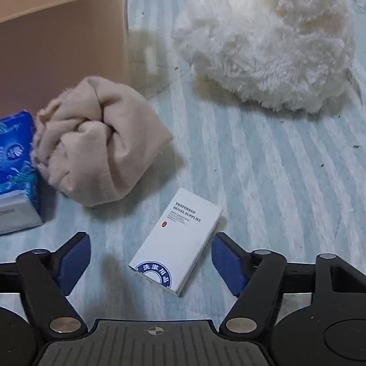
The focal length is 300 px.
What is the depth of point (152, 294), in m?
0.17
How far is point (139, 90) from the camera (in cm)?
29.5
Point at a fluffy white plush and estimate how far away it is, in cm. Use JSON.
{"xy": [269, 29], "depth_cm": 20.3}
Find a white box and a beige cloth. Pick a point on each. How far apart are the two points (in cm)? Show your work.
White box: at (179, 248), depth: about 16.6 cm
Beige cloth: at (101, 140), depth: about 16.8 cm
Difference across the image: about 7.6 cm
Depth difference = 16.8 - 16.6 = 0.2 cm
Straight-line distance = sqrt(difference across the image^2 + depth difference^2) = sqrt(7.6^2 + 0.2^2) = 7.6 cm
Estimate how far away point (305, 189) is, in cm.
19.7
